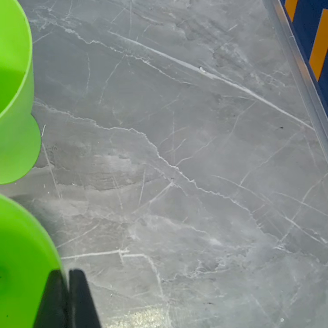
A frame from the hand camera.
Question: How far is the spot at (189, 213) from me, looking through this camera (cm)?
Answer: 30.7 cm

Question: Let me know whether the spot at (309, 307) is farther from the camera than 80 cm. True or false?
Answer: False

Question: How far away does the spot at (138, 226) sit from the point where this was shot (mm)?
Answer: 289 mm

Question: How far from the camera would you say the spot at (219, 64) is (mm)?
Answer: 349 mm

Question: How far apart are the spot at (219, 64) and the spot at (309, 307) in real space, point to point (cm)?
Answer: 22.2 cm

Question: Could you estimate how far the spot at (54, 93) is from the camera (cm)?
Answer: 28.0 cm

